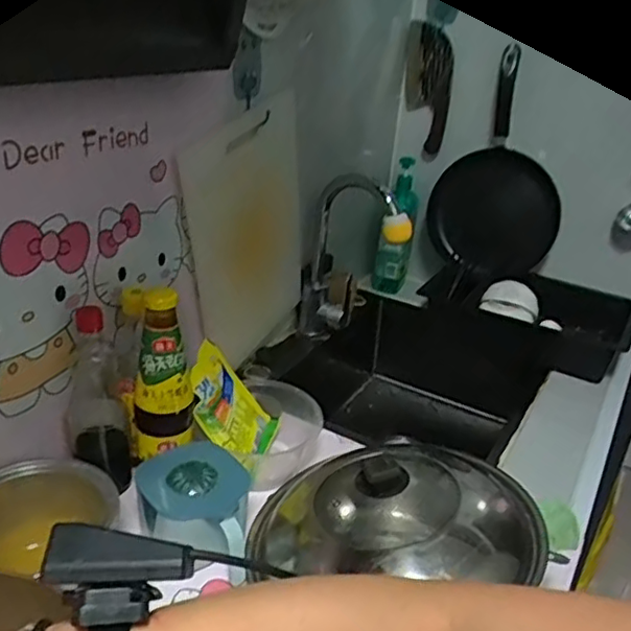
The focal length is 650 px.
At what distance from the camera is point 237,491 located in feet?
2.27

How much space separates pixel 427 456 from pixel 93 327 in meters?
0.41

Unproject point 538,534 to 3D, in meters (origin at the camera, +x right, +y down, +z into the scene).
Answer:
(0.238, 0.233, 0.691)

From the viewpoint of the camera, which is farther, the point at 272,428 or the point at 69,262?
the point at 272,428

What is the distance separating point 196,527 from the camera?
665 millimetres

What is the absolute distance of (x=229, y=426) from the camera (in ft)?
2.71

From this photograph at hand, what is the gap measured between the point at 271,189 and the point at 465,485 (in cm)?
50.1

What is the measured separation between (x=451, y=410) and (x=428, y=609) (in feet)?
3.35

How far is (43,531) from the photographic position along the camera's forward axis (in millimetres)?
650

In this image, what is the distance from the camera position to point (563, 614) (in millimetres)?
285

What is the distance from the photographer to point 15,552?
24.97 inches

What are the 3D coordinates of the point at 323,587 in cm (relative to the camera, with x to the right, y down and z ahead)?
(0.4, 13.7, 32.5)

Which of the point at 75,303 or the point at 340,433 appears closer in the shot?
the point at 75,303

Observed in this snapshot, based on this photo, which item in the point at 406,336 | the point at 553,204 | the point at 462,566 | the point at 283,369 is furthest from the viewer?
the point at 406,336

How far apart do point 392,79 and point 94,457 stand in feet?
2.94

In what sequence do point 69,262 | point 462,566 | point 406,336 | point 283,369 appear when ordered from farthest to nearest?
point 406,336 → point 283,369 → point 69,262 → point 462,566

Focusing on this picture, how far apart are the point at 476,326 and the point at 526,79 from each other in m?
0.45

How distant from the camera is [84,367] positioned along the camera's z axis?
2.396ft

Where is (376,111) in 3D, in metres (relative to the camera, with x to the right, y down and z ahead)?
(0.124, -0.414, 1.313)

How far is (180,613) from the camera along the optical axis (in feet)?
1.05

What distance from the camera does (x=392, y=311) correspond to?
4.514 feet

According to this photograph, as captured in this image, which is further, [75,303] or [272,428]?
[272,428]

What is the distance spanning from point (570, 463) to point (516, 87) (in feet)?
2.10
